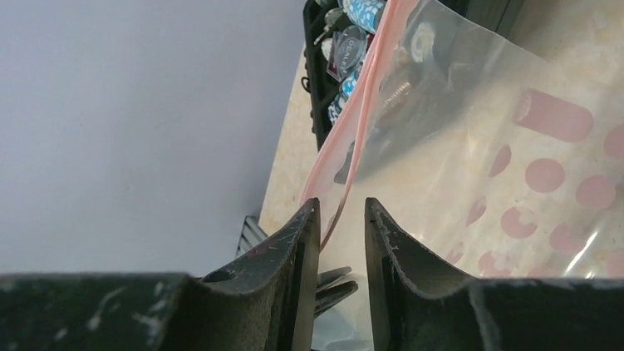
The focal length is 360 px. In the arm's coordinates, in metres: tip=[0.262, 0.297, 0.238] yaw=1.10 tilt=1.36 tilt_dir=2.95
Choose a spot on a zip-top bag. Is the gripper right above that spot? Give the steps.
Zip-top bag: pixel (515, 177)
Going straight down, the gripper lands at: (574, 241)
Offset right in the picture ≈ -0.033 m
Offset up in the picture ≈ 0.057 m
Picture right, in the arm's axes = (cos(yaw), sin(yaw)) = (cos(1.10), sin(1.10)) = (0.454, 0.891)
Picture up, in the arm's axes = (-sin(yaw), cos(yaw)) = (-0.891, 0.454)
Move = offset right × picture right + offset up × picture up = -0.033 × (0.454, 0.891) + 0.057 × (-0.891, 0.454) = (-0.066, -0.004) m
Goal = tip + move = (0.262, 0.297) + (-0.066, -0.004) = (0.196, 0.293) m
Length of the move = √((-0.066)² + (-0.004)²) = 0.066 m
Lined up (within 0.02 m)? 0.066 ≥ 0.02, so no
